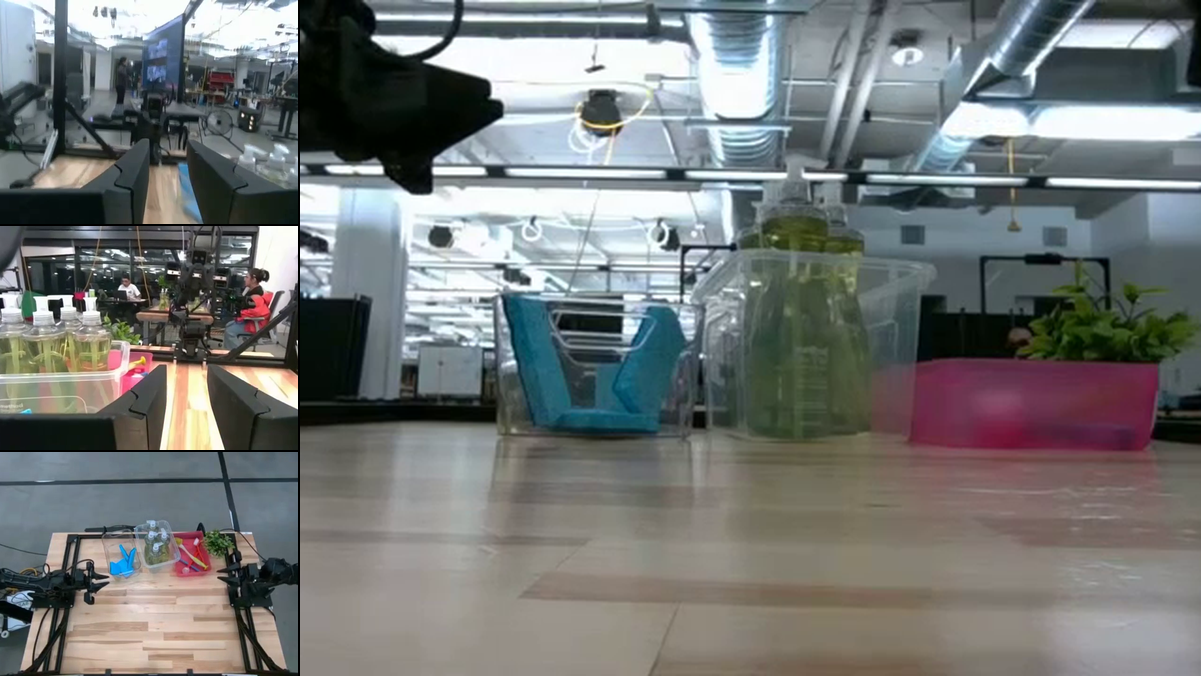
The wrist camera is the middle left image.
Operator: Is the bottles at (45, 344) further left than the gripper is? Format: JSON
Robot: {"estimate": true}
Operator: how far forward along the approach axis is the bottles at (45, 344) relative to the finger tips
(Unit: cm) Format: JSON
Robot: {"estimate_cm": 17.2}
